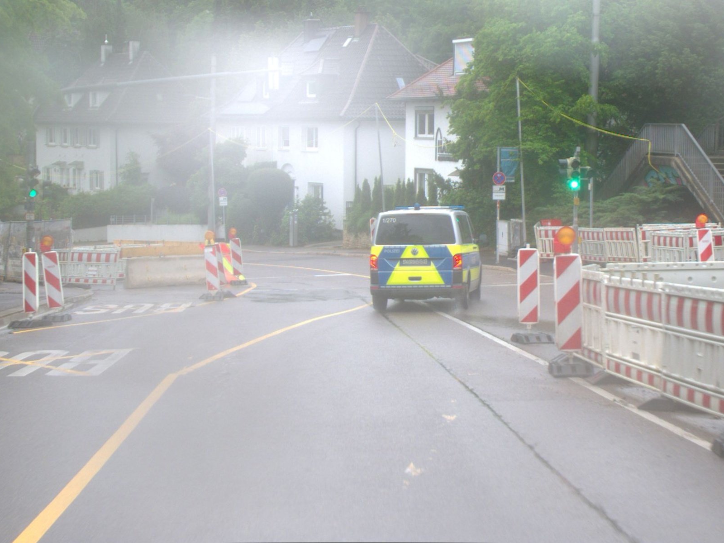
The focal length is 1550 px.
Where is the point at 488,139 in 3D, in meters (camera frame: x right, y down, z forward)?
(4.40, -4.55, 53.89)

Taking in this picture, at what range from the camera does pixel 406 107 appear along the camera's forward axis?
7685 cm

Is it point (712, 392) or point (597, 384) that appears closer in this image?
point (712, 392)

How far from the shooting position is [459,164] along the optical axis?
66260mm

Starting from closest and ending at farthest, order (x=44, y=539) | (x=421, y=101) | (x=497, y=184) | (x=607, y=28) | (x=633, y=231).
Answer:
(x=44, y=539) → (x=633, y=231) → (x=607, y=28) → (x=497, y=184) → (x=421, y=101)

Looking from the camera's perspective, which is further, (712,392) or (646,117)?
(646,117)

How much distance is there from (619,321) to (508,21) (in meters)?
38.1

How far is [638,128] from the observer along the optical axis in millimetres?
56174

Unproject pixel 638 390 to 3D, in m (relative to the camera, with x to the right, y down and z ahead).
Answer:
(2.69, 1.15, 15.09)

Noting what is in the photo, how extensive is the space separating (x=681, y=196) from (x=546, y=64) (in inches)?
257

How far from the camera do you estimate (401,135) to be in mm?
76930

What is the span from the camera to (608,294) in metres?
16.5

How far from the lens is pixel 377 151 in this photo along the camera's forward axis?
76.3 m

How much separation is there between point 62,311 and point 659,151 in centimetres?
2586

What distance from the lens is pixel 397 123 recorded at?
252ft

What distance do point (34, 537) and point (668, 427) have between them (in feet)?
19.7

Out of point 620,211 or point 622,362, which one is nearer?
point 622,362

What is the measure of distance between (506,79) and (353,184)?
2165 cm

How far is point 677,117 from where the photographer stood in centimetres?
5250

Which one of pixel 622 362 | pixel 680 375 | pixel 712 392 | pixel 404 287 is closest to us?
pixel 712 392

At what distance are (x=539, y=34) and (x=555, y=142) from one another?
3502mm

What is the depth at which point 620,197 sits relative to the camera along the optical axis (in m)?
47.8

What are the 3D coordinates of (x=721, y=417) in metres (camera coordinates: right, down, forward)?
(2.97, 1.20, 12.88)
